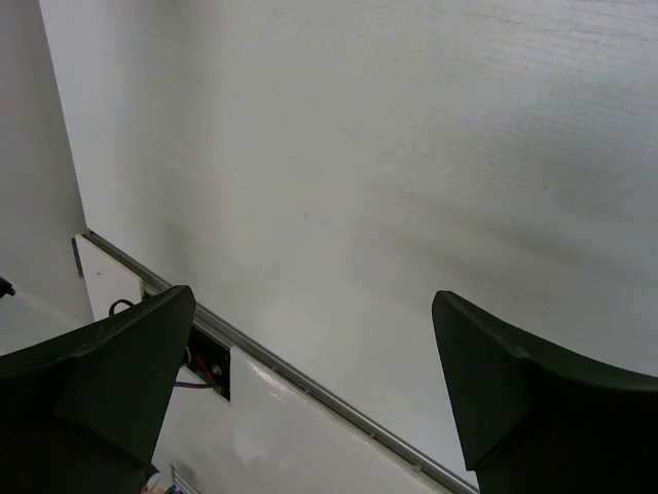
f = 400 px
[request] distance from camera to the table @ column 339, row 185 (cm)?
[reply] About 35.1 cm.
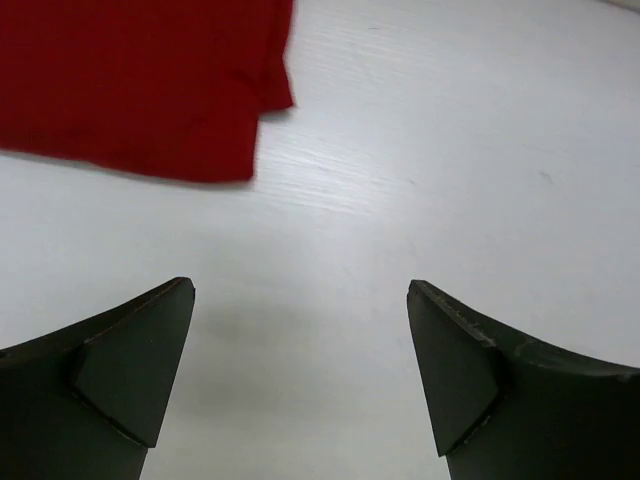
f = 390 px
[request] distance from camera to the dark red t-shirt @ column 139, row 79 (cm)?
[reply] About 28.9 cm.
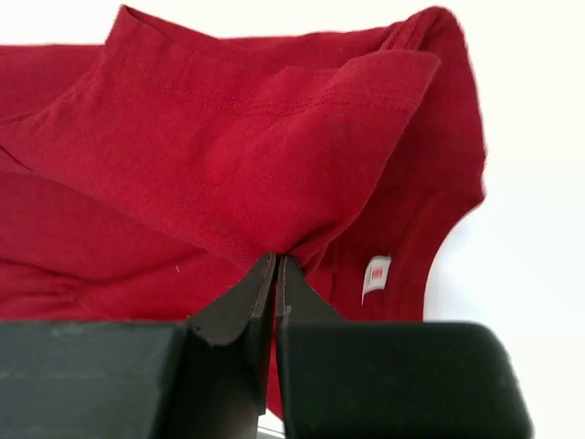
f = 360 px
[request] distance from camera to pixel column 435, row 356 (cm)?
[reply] About 3.3 cm.
